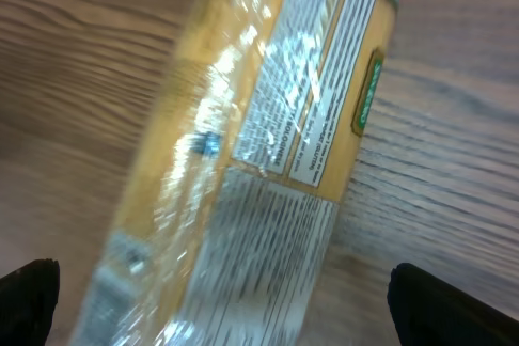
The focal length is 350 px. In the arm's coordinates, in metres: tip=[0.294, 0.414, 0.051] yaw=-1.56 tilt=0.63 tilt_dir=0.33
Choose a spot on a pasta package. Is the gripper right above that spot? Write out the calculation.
Pasta package: pixel (205, 272)
Going straight down, the gripper lands at: (240, 266)
Offset right in the image ~ -0.012 m
Offset up in the image ~ -0.003 m
Image right, in the arm's axes = (cos(yaw), sin(yaw)) = (cos(-1.56), sin(-1.56)) = (0.011, -1.000)
Image up, in the arm's axes = (-sin(yaw), cos(yaw)) = (1.000, 0.011)
Move = offset right * image right + offset up * image up = -0.012 * (0.011, -1.000) + (-0.003) * (1.000, 0.011) = (-0.003, 0.012) m
Goal = tip + move = (0.294, 0.414) + (-0.003, 0.012) = (0.291, 0.426) m
Length of the move = sqrt((-0.003)**2 + 0.012**2) = 0.012 m
Lined up (within 0.02 m)? 0.012 < 0.02, so yes
